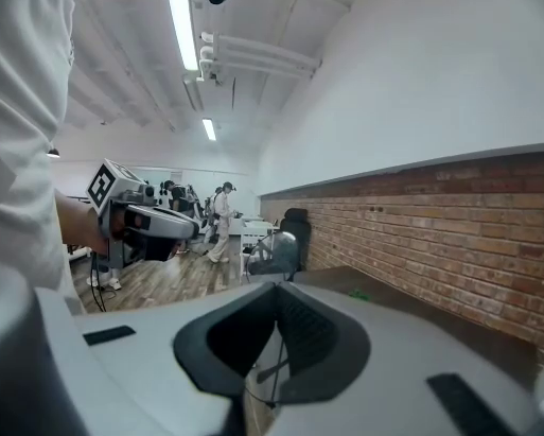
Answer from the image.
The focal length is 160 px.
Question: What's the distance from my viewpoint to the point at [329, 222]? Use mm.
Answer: 1469mm

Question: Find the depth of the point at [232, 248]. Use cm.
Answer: 404.3cm

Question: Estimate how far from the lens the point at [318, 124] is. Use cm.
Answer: 139.9cm

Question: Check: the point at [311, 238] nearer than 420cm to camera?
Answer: yes

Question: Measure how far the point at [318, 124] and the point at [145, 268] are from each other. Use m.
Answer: 3.249m

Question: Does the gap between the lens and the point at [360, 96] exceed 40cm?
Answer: yes

